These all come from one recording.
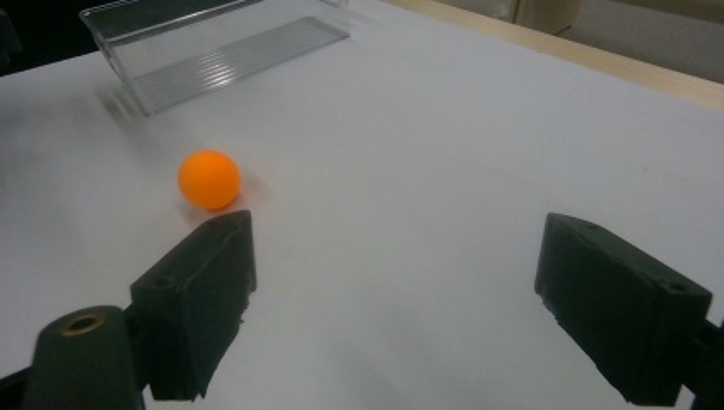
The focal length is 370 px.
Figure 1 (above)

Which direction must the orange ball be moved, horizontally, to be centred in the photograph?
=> Right
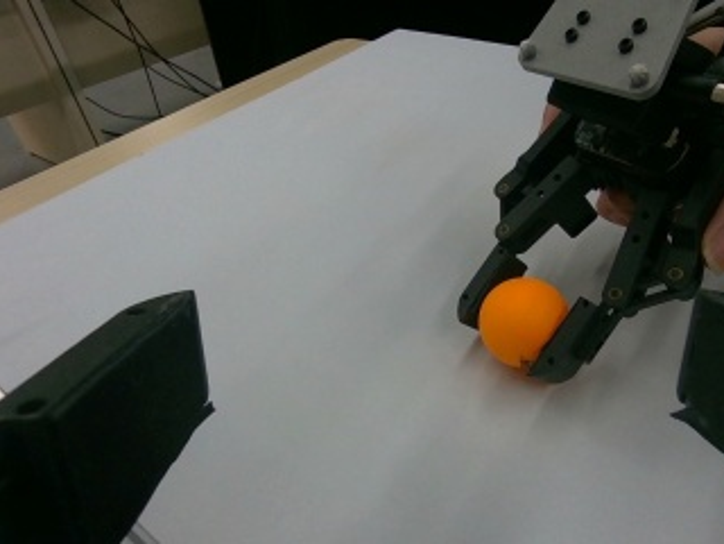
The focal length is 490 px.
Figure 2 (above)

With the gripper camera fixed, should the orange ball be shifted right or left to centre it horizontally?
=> Left
